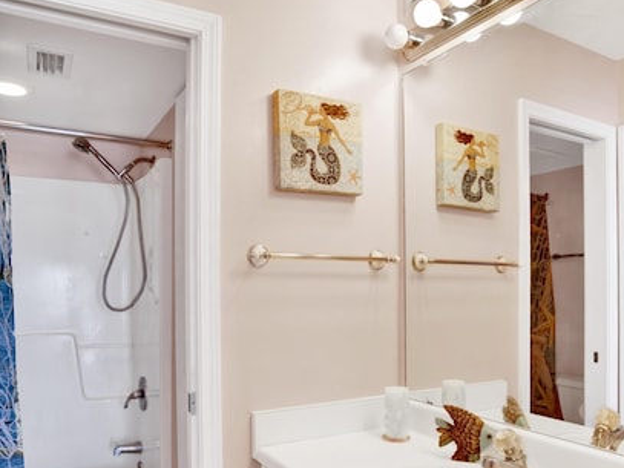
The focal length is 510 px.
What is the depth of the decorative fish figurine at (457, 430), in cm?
139.4
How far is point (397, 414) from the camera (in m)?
1.605
